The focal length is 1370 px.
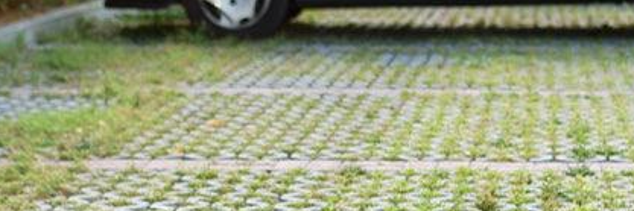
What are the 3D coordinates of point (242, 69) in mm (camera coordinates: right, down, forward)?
(-487, -238, 9011)

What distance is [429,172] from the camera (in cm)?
568

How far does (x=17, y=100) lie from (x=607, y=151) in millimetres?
3564

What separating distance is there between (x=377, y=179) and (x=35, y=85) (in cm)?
355

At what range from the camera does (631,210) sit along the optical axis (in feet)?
16.3

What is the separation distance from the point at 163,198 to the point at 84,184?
0.45 m

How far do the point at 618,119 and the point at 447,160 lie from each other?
1301 millimetres

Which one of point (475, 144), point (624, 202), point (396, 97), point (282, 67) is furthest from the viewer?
point (282, 67)

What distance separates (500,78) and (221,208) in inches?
139

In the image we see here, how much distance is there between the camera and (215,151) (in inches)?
249

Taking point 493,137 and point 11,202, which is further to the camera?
point 493,137

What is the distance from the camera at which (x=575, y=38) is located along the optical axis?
1051cm

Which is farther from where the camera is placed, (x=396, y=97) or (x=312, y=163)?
(x=396, y=97)

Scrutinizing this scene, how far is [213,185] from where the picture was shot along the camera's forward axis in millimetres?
5563

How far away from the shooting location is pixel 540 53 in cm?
956

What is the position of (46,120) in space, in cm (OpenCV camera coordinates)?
(-140, 8, 714)

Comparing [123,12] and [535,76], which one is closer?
[535,76]

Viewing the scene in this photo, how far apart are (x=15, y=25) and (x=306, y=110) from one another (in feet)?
14.1

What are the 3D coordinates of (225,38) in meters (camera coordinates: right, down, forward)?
(-0.70, -0.51, 10.57)

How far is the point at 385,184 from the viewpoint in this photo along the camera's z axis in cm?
548

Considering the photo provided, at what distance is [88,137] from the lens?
21.9ft

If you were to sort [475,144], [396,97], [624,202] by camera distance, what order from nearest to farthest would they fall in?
[624,202], [475,144], [396,97]

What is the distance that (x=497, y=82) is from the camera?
8.14 meters
